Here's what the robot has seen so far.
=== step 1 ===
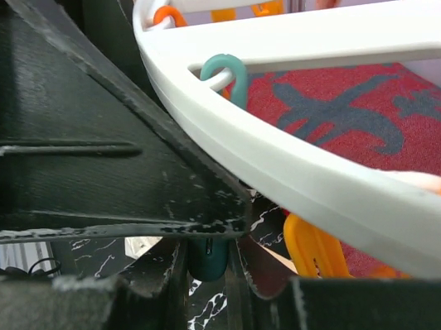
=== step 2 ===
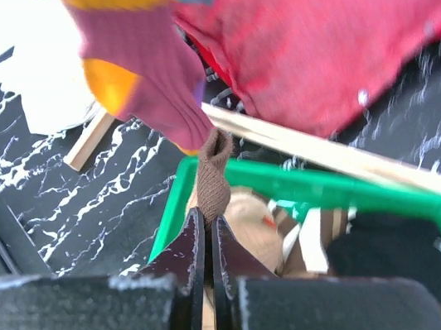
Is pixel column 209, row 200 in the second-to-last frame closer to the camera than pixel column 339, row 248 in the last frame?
Yes
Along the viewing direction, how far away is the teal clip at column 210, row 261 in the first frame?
About 0.108 metres
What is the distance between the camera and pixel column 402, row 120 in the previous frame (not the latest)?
About 0.454 metres
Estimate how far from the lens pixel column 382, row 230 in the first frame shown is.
About 0.060 metres
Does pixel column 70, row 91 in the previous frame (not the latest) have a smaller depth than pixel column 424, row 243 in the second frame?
Yes
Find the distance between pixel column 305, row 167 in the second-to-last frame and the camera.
About 0.063 metres
